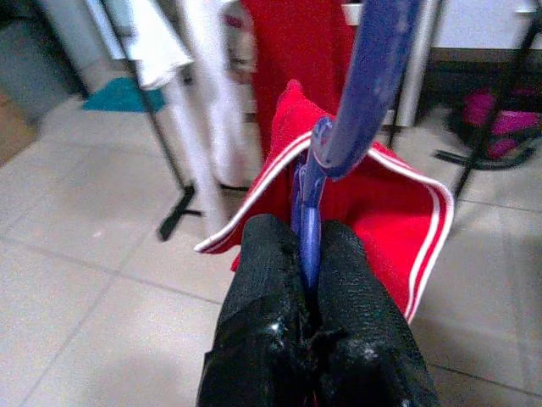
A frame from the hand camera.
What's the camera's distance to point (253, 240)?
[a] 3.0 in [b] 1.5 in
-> a
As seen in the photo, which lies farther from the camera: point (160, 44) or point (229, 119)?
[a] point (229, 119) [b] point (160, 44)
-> a
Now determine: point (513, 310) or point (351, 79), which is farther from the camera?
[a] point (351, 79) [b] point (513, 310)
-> b
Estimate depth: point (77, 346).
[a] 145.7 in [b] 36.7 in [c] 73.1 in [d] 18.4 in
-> b
